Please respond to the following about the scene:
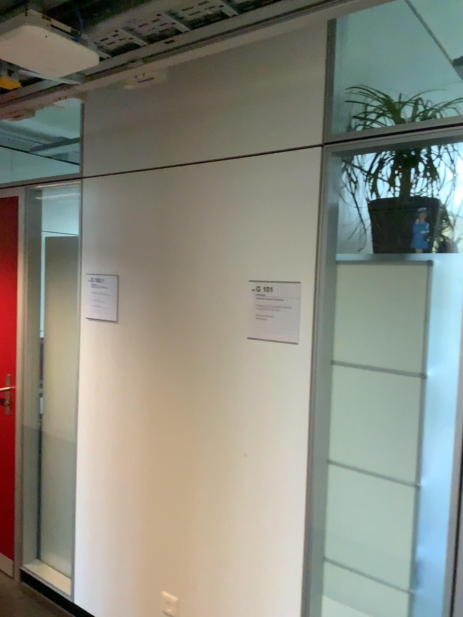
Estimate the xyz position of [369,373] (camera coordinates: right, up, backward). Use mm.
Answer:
(464, -241, -1717)

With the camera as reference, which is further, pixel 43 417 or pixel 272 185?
pixel 43 417

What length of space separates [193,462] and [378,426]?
0.76 metres

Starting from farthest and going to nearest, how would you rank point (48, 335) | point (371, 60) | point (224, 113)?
point (48, 335) → point (371, 60) → point (224, 113)

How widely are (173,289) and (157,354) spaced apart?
11.4 inches

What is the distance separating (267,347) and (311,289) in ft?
0.87

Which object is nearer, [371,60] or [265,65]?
[265,65]

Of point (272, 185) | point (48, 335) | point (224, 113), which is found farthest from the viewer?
point (48, 335)

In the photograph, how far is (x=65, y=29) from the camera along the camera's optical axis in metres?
1.31

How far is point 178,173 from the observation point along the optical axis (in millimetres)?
2057

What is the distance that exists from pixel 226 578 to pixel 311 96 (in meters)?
1.77

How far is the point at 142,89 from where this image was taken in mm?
2131

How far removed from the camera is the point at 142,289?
86.3 inches

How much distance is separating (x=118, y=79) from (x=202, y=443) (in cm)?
134

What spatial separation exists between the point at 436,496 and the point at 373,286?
26.7 inches

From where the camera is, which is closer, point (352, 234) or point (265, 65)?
point (265, 65)

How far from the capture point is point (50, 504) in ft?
9.20

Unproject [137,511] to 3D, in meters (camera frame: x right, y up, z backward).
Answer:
(-0.41, -0.91, -2.23)

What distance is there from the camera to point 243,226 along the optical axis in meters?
1.87

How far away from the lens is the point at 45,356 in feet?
9.06

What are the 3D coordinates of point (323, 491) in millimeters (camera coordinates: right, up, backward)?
(328, -673, -1813)

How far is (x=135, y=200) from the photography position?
2207 millimetres

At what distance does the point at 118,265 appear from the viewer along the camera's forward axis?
2.28m
